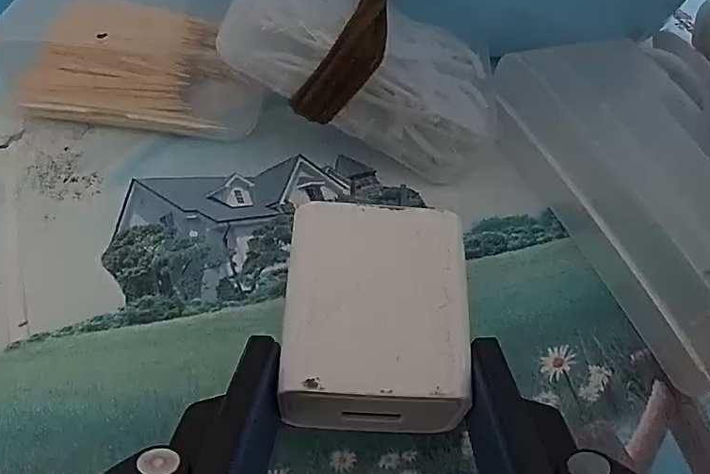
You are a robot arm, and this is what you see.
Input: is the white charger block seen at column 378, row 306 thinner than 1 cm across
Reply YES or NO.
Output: NO
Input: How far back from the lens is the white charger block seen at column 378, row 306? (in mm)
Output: Relative to the camera, the white charger block seen at column 378, row 306 sits at a depth of 116 mm.
